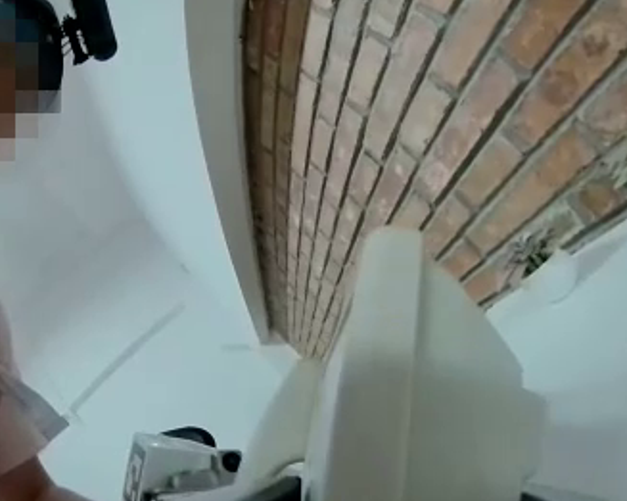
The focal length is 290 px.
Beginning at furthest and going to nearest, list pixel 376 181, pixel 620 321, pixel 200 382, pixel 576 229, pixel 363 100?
pixel 200 382, pixel 376 181, pixel 363 100, pixel 576 229, pixel 620 321

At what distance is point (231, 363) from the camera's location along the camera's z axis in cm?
200.4

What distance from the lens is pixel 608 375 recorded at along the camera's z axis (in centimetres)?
10.0

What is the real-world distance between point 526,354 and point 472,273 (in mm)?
251

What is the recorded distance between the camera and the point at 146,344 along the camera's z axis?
82.43 inches

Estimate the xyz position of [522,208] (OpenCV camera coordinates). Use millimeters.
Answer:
(260, -70, 322)

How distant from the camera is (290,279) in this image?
1.158 meters

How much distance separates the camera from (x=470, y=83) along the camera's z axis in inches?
12.17

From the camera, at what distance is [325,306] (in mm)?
1041

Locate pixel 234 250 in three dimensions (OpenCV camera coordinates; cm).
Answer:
(-27.2, -0.5, 104.9)

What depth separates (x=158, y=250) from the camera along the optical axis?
2.530 metres

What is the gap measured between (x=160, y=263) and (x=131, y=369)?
2.871 feet

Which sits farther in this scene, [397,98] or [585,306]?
[397,98]

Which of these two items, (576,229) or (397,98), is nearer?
(576,229)

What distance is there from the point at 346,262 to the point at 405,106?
42.6 centimetres

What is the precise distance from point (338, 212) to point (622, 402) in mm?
615

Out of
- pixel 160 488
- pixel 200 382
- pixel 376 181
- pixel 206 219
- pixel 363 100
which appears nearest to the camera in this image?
pixel 160 488

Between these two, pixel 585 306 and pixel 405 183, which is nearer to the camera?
pixel 585 306

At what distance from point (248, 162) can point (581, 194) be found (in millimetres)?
798

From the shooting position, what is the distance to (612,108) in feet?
0.631

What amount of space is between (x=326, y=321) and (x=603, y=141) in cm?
102.4

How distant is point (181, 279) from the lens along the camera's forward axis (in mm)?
2380

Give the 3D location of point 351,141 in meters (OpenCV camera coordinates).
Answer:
(0.061, -0.193, 0.520)
